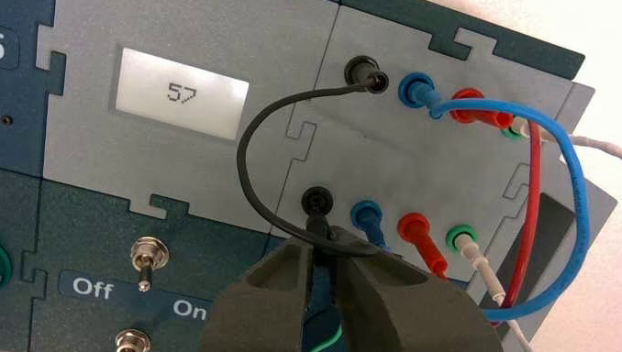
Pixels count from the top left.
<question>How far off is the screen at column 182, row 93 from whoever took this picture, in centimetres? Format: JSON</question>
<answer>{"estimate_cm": 15.1}</answer>
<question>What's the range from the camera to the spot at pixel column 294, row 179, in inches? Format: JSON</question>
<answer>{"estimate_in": 6.5}</answer>
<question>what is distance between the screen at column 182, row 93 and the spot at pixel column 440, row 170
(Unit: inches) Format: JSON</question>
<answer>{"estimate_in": 4.4}</answer>
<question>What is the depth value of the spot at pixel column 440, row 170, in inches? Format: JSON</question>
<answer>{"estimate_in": 6.7}</answer>
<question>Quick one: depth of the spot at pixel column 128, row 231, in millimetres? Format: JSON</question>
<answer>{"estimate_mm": 171}</answer>
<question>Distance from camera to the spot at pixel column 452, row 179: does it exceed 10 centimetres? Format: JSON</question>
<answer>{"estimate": true}</answer>
